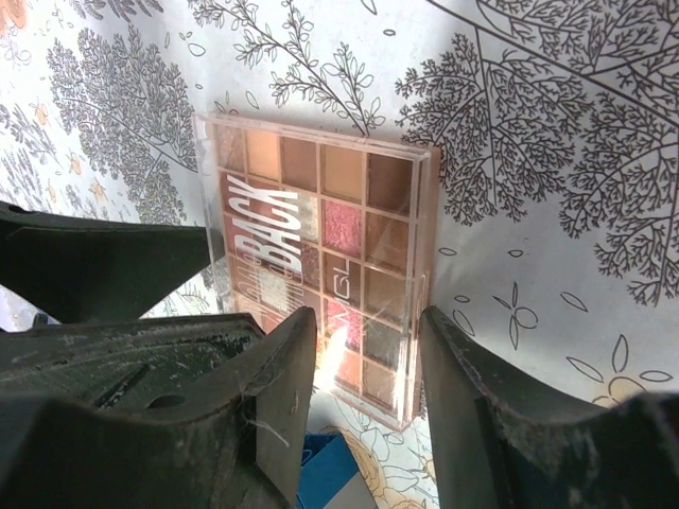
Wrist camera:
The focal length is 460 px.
How far from the camera would you say point (272,369) is? Reply in plain English.
=> Approximately 9.2cm.
How far from the camera would you say point (431,303) is? Reply in plain English.
=> Approximately 14.9cm.
How far from the camera would you say point (229,244) is? Reply in plain English.
=> Approximately 20.2cm.
How far from the camera would you say point (357,300) is? Reply in plain English.
=> Approximately 16.3cm.
How far from the camera would you say point (514,243) is? Reply in plain English.
=> Approximately 12.2cm.
